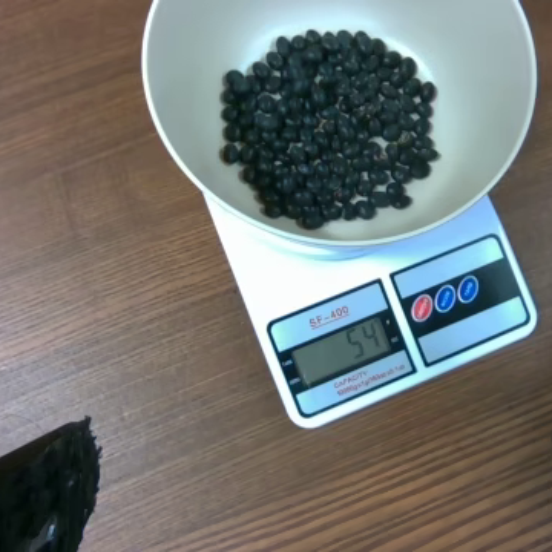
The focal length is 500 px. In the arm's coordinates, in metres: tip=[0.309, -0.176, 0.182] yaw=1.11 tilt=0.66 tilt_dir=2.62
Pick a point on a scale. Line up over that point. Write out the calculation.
Scale: at (374, 316)
Going straight down, the gripper lands at: (323, 406)
Error right in the image ≈ 0.028 m
Error up in the image ≈ 0.049 m
Image right, in the arm's axes = (cos(yaw), sin(yaw)) = (cos(1.11), sin(1.11)) = (0.445, 0.896)
Image up, in the arm's axes = (-sin(yaw), cos(yaw)) = (-0.896, 0.445)
Move = error right × image right + error up × image up = 0.028 × (0.445, 0.896) + 0.049 × (-0.896, 0.445) = (-0.031, 0.047) m
Target = tip + move = (0.309, -0.176) + (-0.031, 0.047) = (0.278, -0.129) m
Distance to move = √((-0.031)² + 0.047²) = 0.056 m
Lined up before the move (within 0.02 m)? 0.056 ≥ 0.02, so no
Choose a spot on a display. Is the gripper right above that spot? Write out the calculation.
Display: at (354, 345)
Going straight down, the gripper lands at: (323, 406)
Error right in the image ≈ 0.018 m
Error up in the image ≈ 0.032 m
Image right, in the arm's axes = (cos(yaw), sin(yaw)) = (cos(1.11), sin(1.11)) = (0.445, 0.896)
Image up, in the arm's axes = (-sin(yaw), cos(yaw)) = (-0.896, 0.445)
Move = error right × image right + error up × image up = 0.018 × (0.445, 0.896) + 0.032 × (-0.896, 0.445) = (-0.021, 0.030) m
Target = tip + move = (0.309, -0.176) + (-0.021, 0.030) = (0.288, -0.146) m
Distance to move = √((-0.021)² + 0.030²) = 0.037 m
Lined up (within 0.02 m)? 0.037 ≥ 0.02, so no
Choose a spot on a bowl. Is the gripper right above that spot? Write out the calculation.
Bowl: at (466, 39)
Going straight down, the gripper lands at: (323, 406)
Error right in the image ≈ 0.070 m
Error up in the image ≈ 0.183 m
Image right, in the arm's axes = (cos(yaw), sin(yaw)) = (cos(1.11), sin(1.11)) = (0.445, 0.896)
Image up, in the arm's axes = (-sin(yaw), cos(yaw)) = (-0.896, 0.445)
Move = error right × image right + error up × image up = 0.070 × (0.445, 0.896) + 0.183 × (-0.896, 0.445) = (-0.133, 0.144) m
Target = tip + move = (0.309, -0.176) + (-0.133, 0.144) = (0.176, -0.032) m
Distance to move = √((-0.133)² + 0.144²) = 0.196 m
Lined up (within 0.02 m)? 0.196 ≥ 0.02, so no
